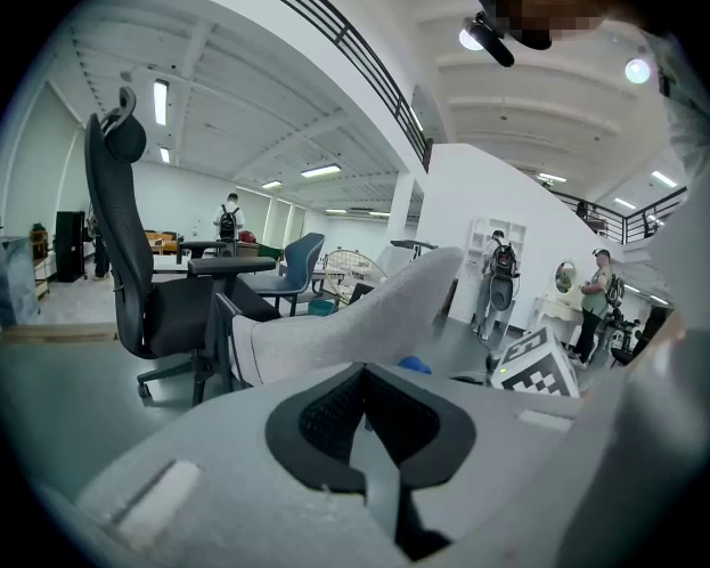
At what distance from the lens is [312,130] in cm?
204.5

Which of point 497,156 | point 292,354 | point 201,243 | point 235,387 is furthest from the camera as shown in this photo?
point 497,156

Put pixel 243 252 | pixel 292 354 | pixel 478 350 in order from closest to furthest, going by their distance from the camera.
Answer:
1. pixel 292 354
2. pixel 478 350
3. pixel 243 252

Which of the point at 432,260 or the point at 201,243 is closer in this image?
the point at 432,260

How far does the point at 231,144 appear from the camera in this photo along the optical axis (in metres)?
2.652

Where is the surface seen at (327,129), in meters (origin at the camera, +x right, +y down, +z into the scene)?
(-0.399, -2.190, 1.933)

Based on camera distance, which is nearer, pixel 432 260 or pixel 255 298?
pixel 432 260

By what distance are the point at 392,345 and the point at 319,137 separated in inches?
138.19

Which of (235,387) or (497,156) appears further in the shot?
(497,156)

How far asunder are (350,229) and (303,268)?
5.752m

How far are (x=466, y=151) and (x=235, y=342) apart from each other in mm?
4704

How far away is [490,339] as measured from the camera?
200.0 centimetres

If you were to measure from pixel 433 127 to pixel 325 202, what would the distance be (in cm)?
440.4

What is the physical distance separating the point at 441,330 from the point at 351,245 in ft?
16.488

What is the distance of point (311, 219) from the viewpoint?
580.1 cm

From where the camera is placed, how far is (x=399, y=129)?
6.654ft

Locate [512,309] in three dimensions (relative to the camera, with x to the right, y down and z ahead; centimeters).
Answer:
(247.2, 41.7, 213.0)

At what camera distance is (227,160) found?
338.7 cm

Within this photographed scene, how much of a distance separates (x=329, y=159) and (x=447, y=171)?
253.3 cm

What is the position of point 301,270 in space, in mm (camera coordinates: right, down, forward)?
(-351, -85, 1100)

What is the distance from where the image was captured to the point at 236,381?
1.193 ft

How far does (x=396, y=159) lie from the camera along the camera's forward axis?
2.339m

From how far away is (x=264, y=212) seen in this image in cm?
558.7
